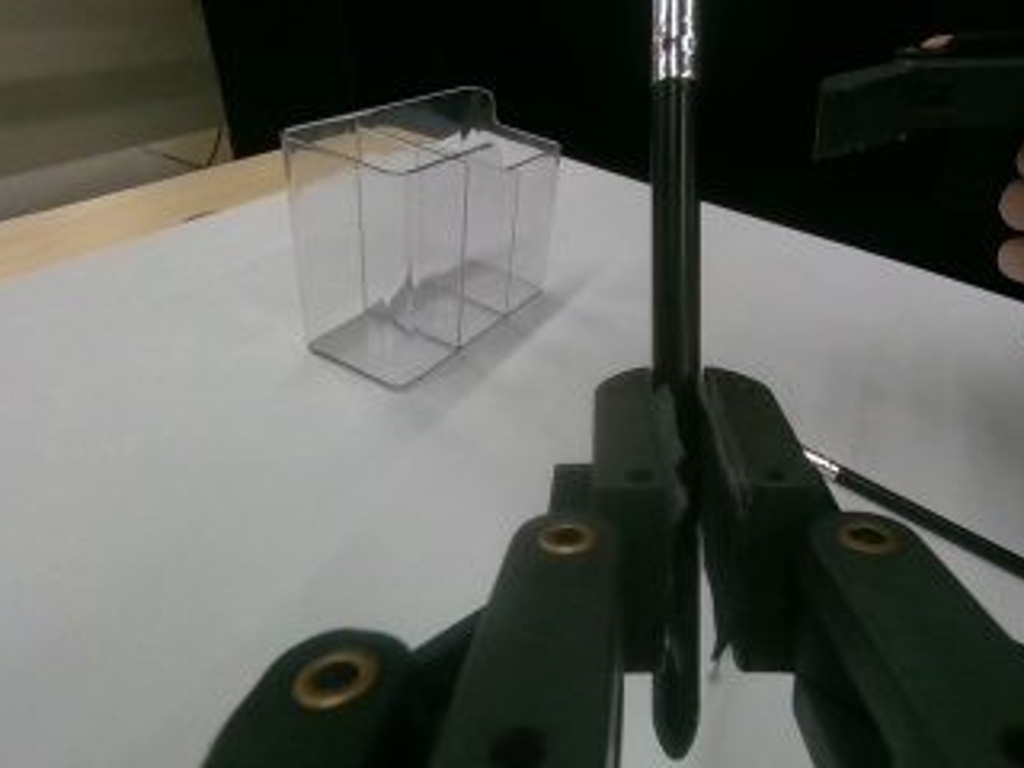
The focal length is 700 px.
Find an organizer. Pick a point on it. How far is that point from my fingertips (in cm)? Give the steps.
Where the fingertips would meet: pixel (671, 431), depth ≈ 11.4 cm
Organizer: pixel (420, 180), depth ≈ 26.3 cm
Ahead = object depth − fingertip depth = 26.3 − 11.4 = 14.9 cm
Right of the fingertips ≈ -8.2 cm
Down from the fingertips ≈ -8.5 cm
Distance = √(ahead² + right² + down²) = √(14.9² + (-8.2)² + (-8.5)²) = 19.0 cm
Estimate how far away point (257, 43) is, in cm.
117.6
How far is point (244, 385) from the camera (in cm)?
29.7
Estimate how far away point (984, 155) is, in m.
0.23
